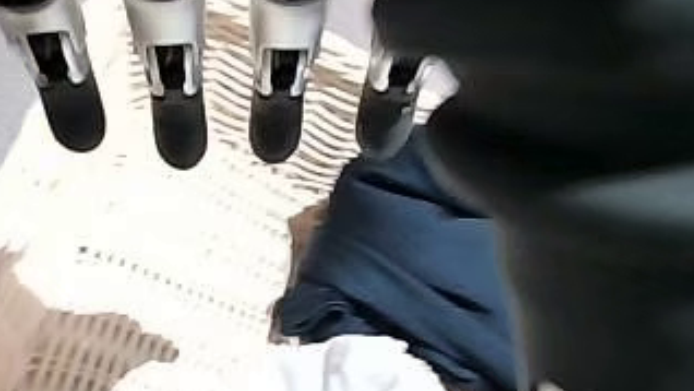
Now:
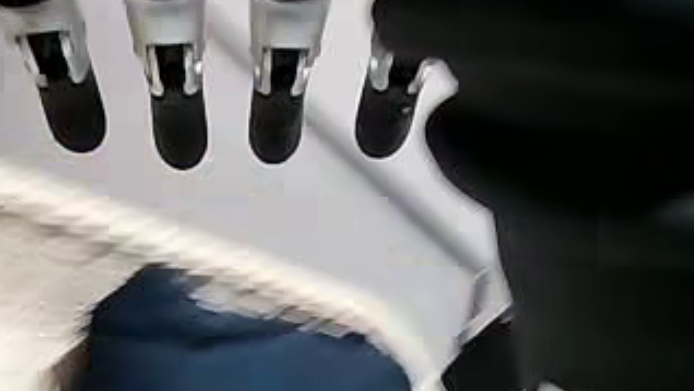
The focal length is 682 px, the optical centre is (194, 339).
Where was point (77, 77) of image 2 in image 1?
on the gripper
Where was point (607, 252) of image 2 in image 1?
on the gripper
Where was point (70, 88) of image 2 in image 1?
on the gripper
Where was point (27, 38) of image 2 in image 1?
on the gripper
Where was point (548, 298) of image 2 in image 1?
on the gripper
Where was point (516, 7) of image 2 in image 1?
on the gripper
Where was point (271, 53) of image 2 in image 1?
on the gripper
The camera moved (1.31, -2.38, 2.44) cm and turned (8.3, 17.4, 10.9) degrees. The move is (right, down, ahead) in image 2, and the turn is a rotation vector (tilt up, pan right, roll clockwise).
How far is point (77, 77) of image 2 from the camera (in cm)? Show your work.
Same point in image 1: it moves with the camera, so can't triangulate
Depth by eye: about 15.1 cm
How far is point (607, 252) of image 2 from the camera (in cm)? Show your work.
Same point in image 1: it moves with the camera, so can't triangulate
Depth by eye: about 5.7 cm
